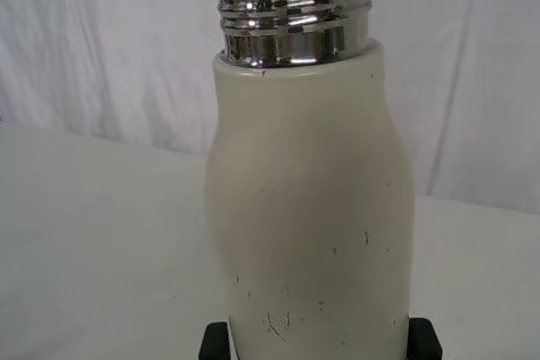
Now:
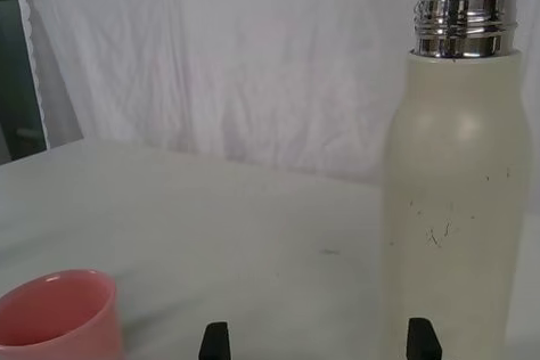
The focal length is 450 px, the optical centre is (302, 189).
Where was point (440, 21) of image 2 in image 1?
[248, 6]
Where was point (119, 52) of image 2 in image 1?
[22, 23]
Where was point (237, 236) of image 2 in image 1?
[141, 244]
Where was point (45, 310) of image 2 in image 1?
out of view
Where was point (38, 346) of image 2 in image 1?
out of view
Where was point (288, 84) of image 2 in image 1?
[210, 58]
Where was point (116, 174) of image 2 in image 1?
[21, 168]
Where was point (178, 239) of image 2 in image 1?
[72, 251]
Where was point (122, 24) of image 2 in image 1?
out of view
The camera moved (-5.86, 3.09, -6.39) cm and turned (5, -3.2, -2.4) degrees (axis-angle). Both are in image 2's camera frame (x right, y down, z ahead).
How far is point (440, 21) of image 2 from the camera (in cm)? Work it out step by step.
Match in image 1: (248, 6)
Lens distortion: small
With the camera's turn undone = (248, 6) rotated by (-5, 3.2, 2.4) degrees = (281, 50)
Parallax in x = 281 - 440 = -159 px
Pixels from centre = 281 - 302 = -21 px
Depth = (focal length × move right - pixels from centre × move ahead) / parallax = (450 × (-5.86) - (-21) × (-6.39)) / (-159) = (-2637 - 134.19) / (-159) = -2771.19 / (-159) = 17.4 cm
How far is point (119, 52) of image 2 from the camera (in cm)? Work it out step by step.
Match in image 1: (22, 23)
Lens distortion: small
With the camera's turn undone = (22, 23) rotated by (-5, 3.2, 2.4) degrees = (69, 60)
Parallax in x = 69 - 119 = -50 px
Pixels from centre = 69 - 302 = -233 px
Depth = (focal length × move right - pixels from centre × move ahead) / parallax = (450 × (-5.86) - (-233) × (-6.39)) / (-50) = (-2637 - 1488.87) / (-50) = -4125.87 / (-50) = 82.5 cm
